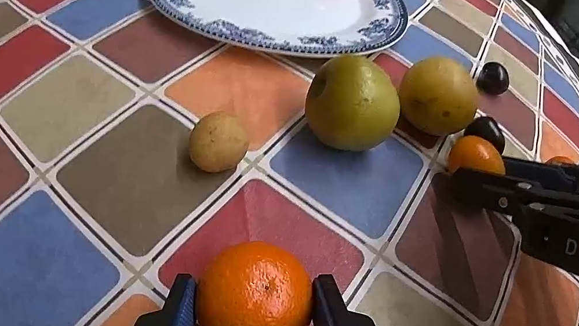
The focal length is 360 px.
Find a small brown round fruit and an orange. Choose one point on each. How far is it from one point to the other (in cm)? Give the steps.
Small brown round fruit: at (217, 143), depth ≈ 15.5 cm
Orange: at (252, 292), depth ≈ 10.2 cm
Gap across the image ≈ 5.3 cm
Depth gap = 15.5 - 10.2 = 5.3 cm
Straight-line distance = √(gap across the image² + depth gap²) = √(5.3² + 5.3²) = 7.5 cm
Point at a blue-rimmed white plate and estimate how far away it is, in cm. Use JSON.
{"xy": [262, 2], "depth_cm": 25.0}
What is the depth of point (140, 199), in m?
0.16
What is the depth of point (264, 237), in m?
0.16
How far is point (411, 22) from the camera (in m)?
0.28
